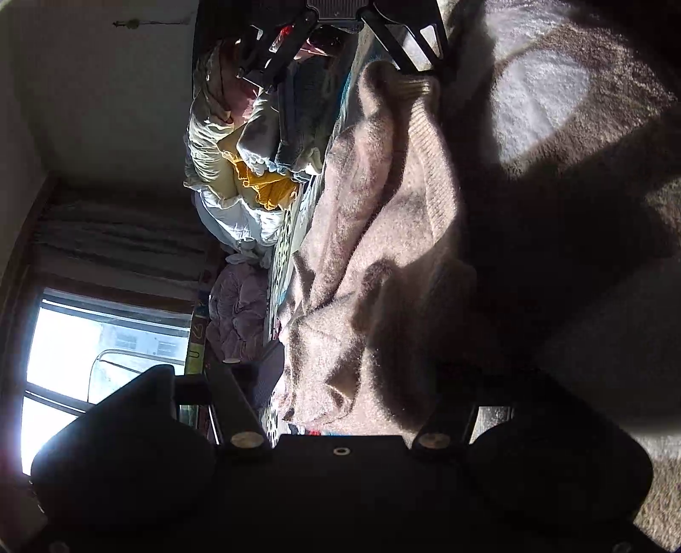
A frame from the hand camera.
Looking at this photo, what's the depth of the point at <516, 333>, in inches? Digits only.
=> 3.9
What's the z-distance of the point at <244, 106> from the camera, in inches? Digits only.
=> 29.1
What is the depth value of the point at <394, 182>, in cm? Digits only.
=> 18.4
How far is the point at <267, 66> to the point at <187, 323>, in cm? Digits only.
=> 184.4
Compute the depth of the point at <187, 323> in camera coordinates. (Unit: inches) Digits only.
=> 68.6
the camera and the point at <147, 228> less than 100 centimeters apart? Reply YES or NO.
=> NO
